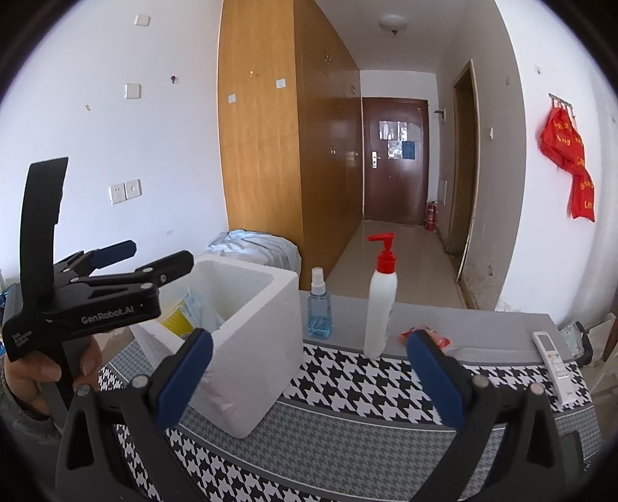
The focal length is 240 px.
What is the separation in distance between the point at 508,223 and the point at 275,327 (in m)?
1.416

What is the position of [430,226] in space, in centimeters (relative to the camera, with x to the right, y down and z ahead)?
(181.3, -53.8, 319.3)

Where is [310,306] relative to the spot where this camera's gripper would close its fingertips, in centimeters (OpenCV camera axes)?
(0.1, 3.6, 25.6)

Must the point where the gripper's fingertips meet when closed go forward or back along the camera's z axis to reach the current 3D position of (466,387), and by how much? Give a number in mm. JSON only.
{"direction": "back", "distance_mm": 69}

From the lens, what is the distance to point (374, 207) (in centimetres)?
361.8

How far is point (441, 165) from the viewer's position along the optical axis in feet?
9.129

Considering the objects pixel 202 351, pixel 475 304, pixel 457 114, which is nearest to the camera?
pixel 202 351

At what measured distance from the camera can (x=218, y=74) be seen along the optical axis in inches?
45.27

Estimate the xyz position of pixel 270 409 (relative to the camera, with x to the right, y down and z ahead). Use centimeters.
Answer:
(-5.3, 20.0, 27.5)

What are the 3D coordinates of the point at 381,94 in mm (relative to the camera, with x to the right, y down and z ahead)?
(1094, -2564, 2804)

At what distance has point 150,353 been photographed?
0.227 meters

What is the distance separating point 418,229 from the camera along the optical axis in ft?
10.871

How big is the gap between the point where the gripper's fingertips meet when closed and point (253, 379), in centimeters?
14.9

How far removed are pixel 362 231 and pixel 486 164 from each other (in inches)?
82.97

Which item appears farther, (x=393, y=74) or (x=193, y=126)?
(x=393, y=74)

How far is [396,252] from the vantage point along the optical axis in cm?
255.4

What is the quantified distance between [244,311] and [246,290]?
0.343ft

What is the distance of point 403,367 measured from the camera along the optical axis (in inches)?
12.82

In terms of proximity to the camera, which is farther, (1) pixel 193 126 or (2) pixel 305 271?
(2) pixel 305 271

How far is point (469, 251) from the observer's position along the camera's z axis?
66.19 inches

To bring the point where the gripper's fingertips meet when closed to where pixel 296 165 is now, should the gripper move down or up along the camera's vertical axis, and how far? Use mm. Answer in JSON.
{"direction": "up", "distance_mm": 602}

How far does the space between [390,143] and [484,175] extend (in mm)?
2136

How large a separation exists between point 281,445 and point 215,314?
8.08 inches

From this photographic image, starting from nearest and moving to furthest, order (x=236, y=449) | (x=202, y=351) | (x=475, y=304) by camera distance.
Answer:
(x=202, y=351) < (x=236, y=449) < (x=475, y=304)

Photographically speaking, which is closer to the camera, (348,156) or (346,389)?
(346,389)

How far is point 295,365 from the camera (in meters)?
0.326

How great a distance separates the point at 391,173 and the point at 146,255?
337.8 cm
